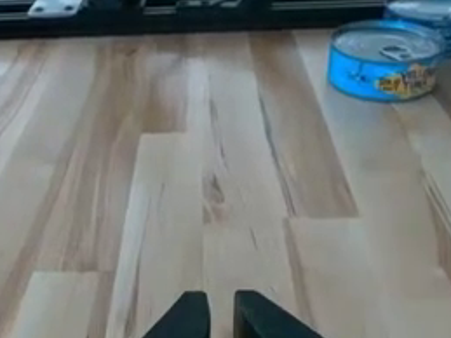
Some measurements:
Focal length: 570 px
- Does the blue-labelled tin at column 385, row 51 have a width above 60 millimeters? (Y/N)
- Y
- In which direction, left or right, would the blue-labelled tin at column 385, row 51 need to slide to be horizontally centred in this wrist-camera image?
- Left
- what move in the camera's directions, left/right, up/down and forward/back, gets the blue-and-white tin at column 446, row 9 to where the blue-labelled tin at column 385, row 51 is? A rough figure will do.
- 75 millimeters to the left, then 54 millimeters down, then 60 millimeters back
